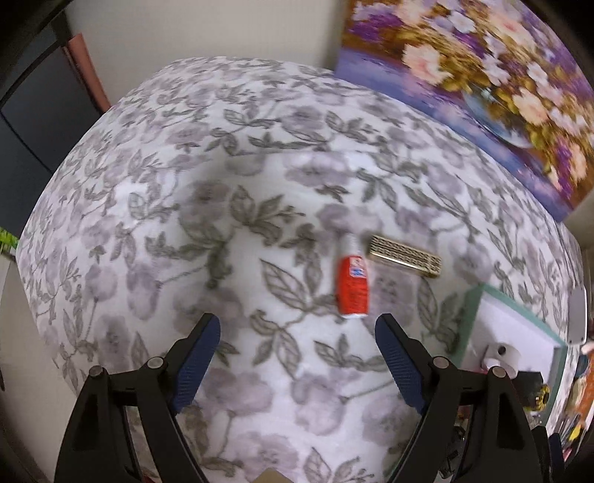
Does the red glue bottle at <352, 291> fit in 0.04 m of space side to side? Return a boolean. True
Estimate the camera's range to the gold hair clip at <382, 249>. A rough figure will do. 0.20 m.
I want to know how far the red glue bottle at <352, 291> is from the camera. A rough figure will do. 0.19 m.
